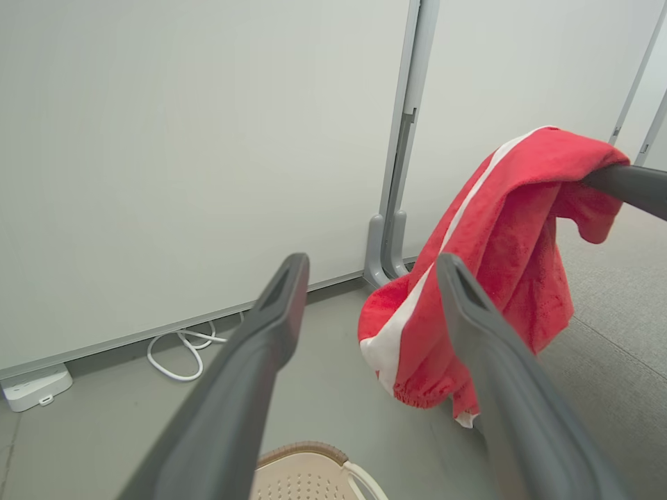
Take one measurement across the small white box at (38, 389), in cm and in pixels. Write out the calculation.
Physical span ~ 6.1 cm
Edges: (33, 371), (43, 405)
Span in pixels = sqrt((43 - 33)**2 + (405 - 371)**2) = 35 px
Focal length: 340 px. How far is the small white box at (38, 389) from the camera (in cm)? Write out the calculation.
Distance from the camera = focal length * physical span / span in pixels = 340 * 6.1 / 35 = 59.3 cm
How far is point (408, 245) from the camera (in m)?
1.00
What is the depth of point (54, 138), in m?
0.44
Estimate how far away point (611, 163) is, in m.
0.19
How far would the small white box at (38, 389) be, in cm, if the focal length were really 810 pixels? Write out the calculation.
Distance from the camera = focal length * physical span / span in pixels = 810 * 6.1 / 35 = 141.2 cm
